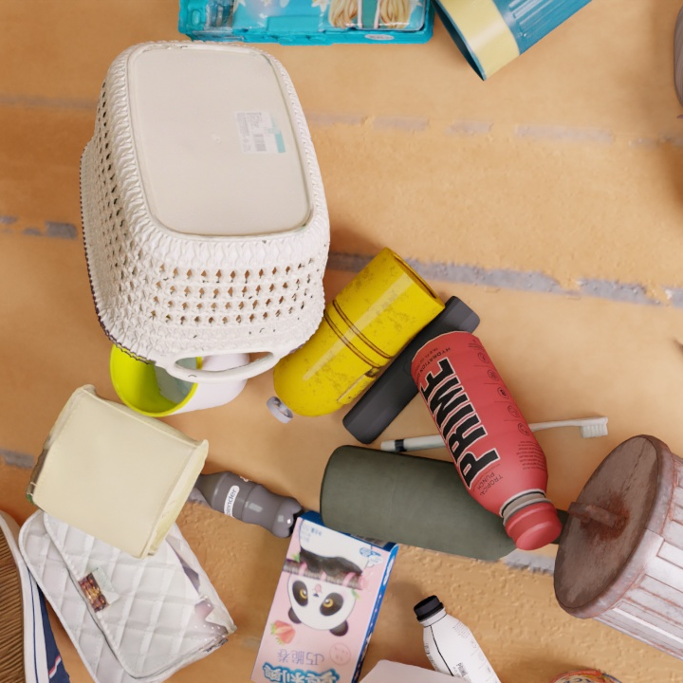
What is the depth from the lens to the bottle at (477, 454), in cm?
65.0
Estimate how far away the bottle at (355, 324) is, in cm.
72.0
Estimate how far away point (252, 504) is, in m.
0.747
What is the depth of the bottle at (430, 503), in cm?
69.3
